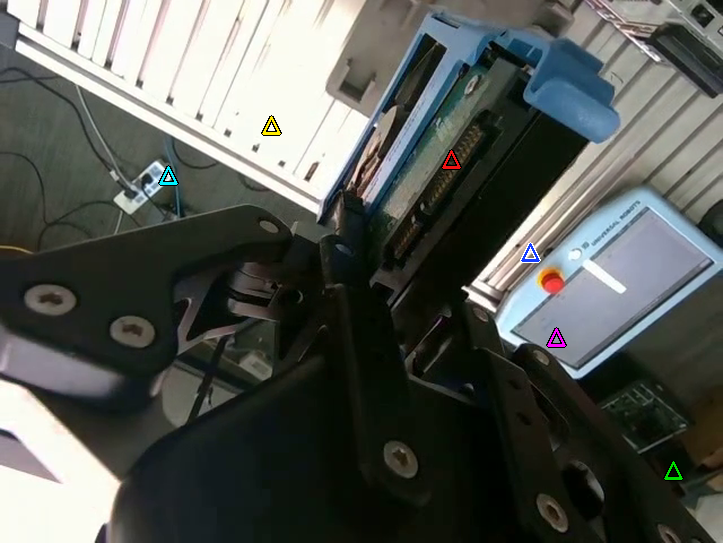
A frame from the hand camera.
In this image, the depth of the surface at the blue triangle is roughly 68 centimetres.
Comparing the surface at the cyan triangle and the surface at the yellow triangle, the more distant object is the surface at the cyan triangle.
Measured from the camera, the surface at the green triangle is 200 centimetres away.
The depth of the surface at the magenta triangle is 72 centimetres.
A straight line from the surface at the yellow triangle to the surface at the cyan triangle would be 106 centimetres long.
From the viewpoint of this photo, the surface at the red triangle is 12 centimetres away.
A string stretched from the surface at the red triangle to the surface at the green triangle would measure 253 centimetres.
